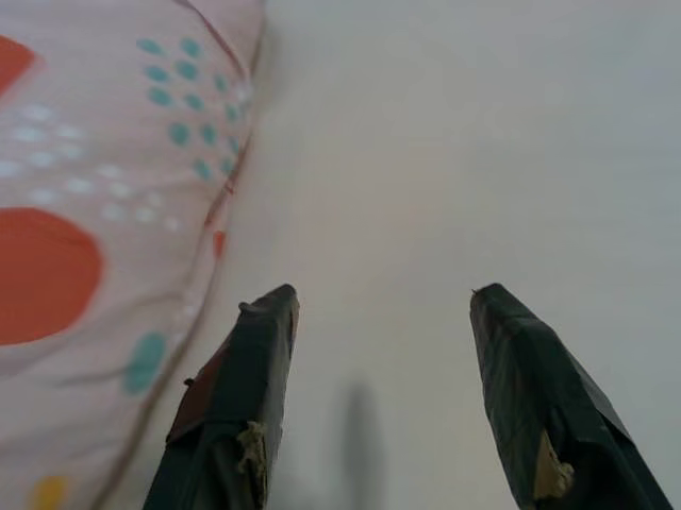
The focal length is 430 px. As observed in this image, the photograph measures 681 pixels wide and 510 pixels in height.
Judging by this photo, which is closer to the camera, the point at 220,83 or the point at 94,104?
the point at 94,104

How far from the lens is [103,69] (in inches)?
8.87

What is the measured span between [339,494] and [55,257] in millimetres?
151

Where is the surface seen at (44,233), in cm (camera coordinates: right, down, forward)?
(-12.0, -0.7, 17.4)

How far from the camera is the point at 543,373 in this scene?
2.80 inches

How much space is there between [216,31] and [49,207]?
0.590 feet

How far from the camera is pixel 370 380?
204mm

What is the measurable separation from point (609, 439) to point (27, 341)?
0.588 feet

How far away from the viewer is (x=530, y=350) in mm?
76

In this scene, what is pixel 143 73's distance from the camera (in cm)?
23.8

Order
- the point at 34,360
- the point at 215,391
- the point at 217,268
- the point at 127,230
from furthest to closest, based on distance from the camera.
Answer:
the point at 217,268 → the point at 127,230 → the point at 34,360 → the point at 215,391

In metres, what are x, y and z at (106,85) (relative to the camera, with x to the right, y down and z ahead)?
(-0.120, -0.085, 0.221)

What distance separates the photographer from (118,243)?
0.193 m

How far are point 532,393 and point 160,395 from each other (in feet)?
0.599

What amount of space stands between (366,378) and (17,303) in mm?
145

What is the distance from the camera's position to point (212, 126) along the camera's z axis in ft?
0.898

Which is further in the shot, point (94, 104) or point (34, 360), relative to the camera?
point (94, 104)

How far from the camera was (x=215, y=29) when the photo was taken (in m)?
0.294

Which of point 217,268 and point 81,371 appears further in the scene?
point 217,268

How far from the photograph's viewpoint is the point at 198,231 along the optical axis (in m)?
0.244

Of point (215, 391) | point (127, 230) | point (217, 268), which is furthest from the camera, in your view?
point (217, 268)

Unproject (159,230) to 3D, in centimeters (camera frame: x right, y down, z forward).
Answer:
(-9.0, -1.0, 21.4)

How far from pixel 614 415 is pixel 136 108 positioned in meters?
0.239
